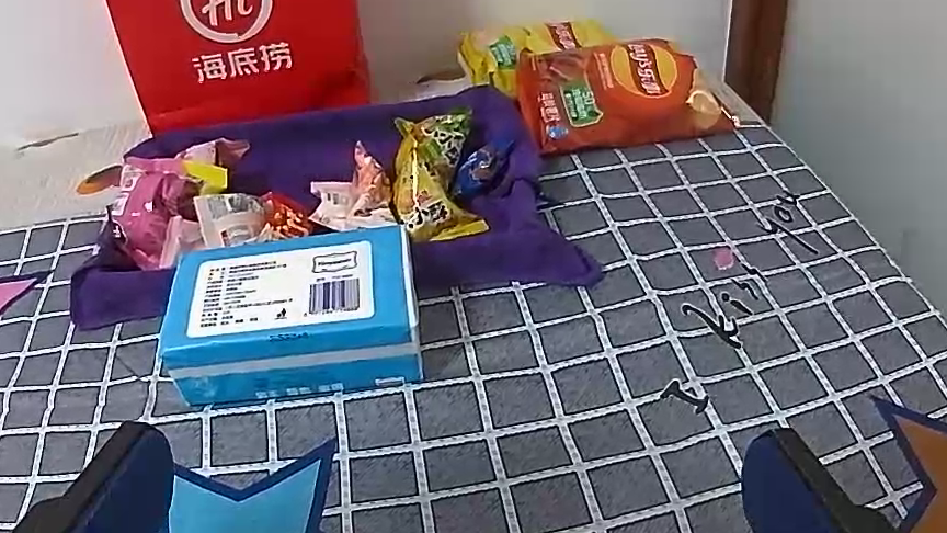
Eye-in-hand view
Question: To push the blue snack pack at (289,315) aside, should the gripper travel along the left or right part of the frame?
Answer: left

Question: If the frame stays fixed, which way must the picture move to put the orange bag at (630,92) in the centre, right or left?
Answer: left

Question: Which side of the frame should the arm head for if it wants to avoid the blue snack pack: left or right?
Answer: right

